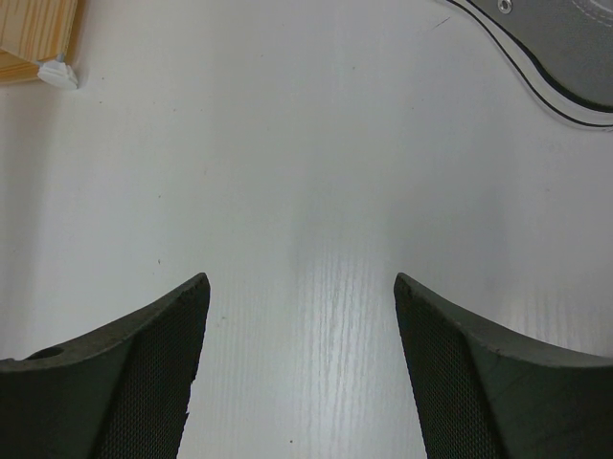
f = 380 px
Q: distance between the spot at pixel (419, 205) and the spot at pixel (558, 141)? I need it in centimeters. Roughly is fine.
~8 cm.
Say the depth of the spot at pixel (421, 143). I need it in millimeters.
~238 mm.
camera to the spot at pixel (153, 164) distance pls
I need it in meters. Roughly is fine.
~0.34 m.
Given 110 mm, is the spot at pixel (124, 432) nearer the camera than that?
Yes.
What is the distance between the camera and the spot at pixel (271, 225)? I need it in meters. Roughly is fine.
~0.28 m.
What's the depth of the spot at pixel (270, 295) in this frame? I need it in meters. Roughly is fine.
~0.27 m.
